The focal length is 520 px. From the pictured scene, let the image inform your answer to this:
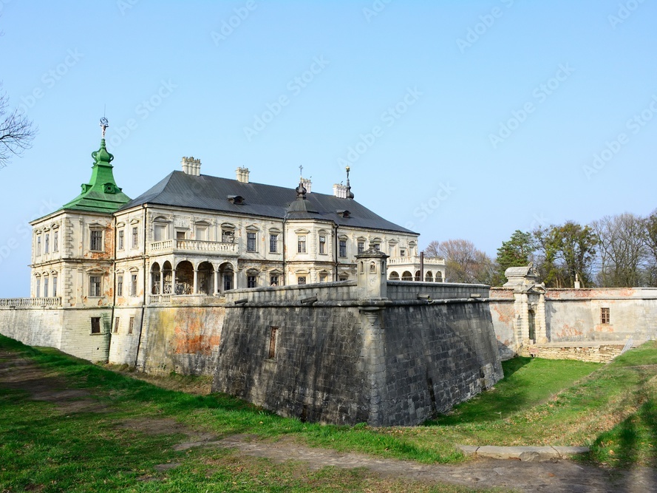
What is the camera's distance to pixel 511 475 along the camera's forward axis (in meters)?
8.29

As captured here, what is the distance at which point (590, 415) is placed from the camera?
12.0 m

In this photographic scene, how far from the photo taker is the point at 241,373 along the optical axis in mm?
21314

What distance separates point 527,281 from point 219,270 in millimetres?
20185

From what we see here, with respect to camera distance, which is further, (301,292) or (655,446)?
(301,292)

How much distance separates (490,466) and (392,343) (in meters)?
7.21

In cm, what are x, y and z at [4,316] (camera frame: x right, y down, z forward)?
(-2651, 574, 4280)

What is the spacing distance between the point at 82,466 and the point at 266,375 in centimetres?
1062

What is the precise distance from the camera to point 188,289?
35225mm

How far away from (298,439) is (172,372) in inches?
780

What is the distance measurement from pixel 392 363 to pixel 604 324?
27732 mm

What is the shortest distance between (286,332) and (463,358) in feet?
23.7

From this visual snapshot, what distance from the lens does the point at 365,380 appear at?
48.9ft

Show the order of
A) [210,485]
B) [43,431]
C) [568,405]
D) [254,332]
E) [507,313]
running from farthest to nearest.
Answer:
[507,313] → [254,332] → [568,405] → [43,431] → [210,485]

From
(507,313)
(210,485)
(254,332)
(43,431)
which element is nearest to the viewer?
(210,485)

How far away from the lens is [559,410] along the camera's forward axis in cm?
1370

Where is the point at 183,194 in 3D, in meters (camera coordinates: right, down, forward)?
(-10.49, -3.74, 37.91)

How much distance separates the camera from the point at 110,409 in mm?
14746

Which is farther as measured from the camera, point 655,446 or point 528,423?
point 528,423

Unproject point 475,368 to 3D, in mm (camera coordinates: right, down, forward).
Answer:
(6092, 5054, 21683)

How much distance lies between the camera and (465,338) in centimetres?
2157

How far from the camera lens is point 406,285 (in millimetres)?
17358

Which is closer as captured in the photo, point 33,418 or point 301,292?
point 33,418
